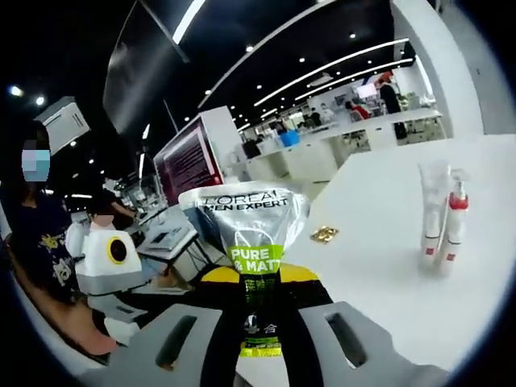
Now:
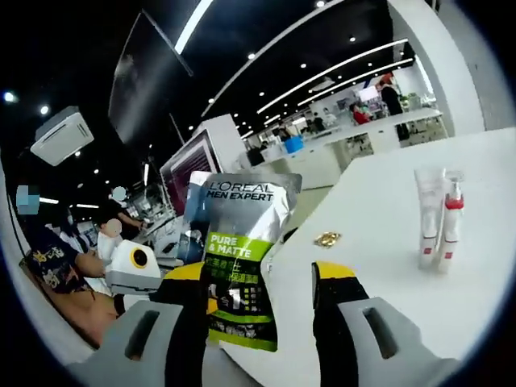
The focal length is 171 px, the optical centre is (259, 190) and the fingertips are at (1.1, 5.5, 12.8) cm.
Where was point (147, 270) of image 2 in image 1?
[127, 265]
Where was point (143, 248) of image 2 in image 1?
[122, 237]
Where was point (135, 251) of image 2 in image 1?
[112, 241]
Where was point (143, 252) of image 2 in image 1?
[122, 243]
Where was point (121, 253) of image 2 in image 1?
[94, 245]
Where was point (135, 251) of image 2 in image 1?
[113, 241]
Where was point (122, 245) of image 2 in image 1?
[97, 235]
